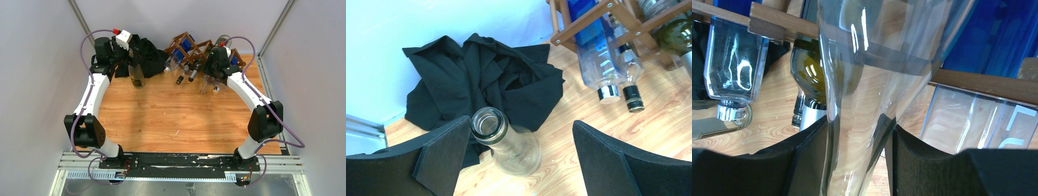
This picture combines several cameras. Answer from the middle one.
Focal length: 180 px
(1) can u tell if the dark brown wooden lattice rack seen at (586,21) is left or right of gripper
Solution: Right.
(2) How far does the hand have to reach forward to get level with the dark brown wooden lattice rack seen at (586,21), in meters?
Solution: 0.22 m.
